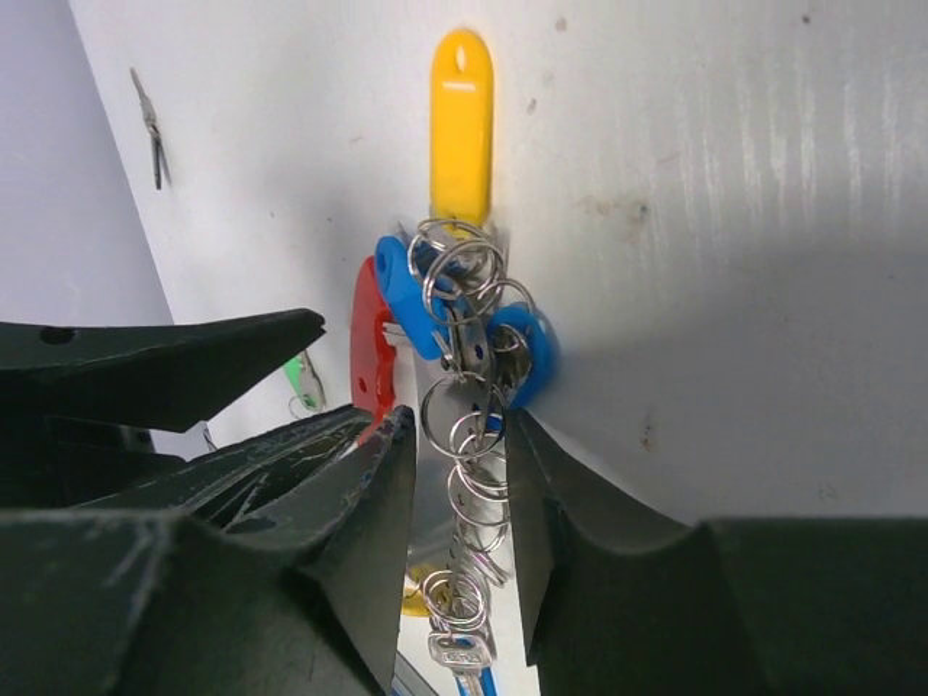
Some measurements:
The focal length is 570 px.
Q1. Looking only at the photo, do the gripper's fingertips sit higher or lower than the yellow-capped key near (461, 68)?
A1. In the photo, the gripper's fingertips appear lower than the yellow-capped key near (461, 68).

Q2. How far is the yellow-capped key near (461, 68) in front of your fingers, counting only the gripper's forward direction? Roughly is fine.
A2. Only counting the approach direction, the yellow-capped key near (461, 68) is forward of the fingertip plane by 6 centimetres.

